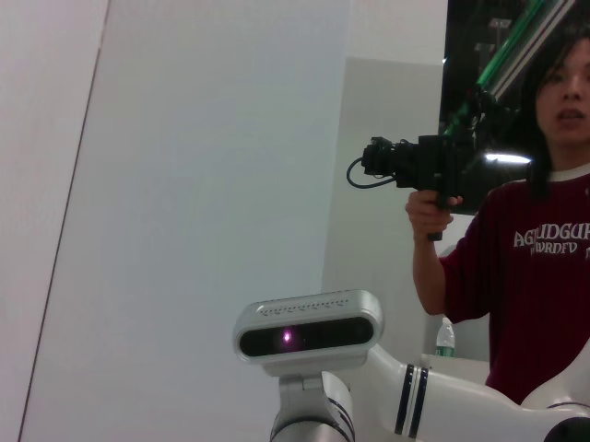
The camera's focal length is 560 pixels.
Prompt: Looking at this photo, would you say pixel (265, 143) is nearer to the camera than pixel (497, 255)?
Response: yes

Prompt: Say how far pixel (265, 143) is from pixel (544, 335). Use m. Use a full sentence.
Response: Pixel (544, 335) lies at a distance from pixel (265, 143) of about 0.589 m.

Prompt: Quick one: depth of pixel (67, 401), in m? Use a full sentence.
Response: In this image, the depth of pixel (67, 401) is roughly 0.769 m.

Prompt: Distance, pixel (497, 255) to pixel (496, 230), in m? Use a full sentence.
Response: The distance of pixel (497, 255) from pixel (496, 230) is about 0.049 m.

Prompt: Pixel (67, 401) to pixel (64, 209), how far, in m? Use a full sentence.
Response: The Euclidean distance from pixel (67, 401) to pixel (64, 209) measures 0.266 m.

